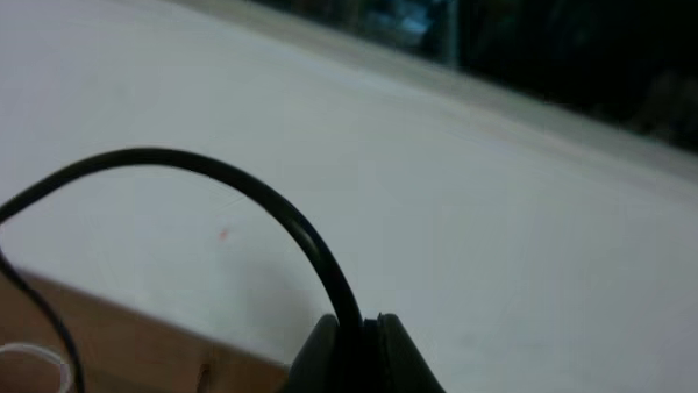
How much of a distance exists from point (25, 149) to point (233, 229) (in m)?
0.243

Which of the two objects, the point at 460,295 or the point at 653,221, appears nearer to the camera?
the point at 653,221

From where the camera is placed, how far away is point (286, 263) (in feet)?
1.331

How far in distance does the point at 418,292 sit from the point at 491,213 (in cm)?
11.3

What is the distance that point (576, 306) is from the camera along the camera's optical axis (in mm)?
352

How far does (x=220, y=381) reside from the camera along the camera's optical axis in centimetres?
42.6

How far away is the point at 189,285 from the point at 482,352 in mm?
342

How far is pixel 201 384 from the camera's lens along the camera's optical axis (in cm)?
41.9

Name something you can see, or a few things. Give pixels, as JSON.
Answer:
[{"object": "black cable", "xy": [277, 207]}]

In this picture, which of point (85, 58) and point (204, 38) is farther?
point (85, 58)

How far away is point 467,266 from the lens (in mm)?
359

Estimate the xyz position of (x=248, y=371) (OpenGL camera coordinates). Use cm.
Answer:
(-11.9, -20.7, -44.6)

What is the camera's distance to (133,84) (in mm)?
355

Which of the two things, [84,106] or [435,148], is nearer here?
[435,148]

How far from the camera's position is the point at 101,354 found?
1.374ft

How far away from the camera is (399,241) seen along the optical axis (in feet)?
1.192

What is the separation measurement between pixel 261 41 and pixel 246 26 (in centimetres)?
1.7

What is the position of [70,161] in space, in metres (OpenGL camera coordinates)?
(-0.297, 0.038, -0.409)
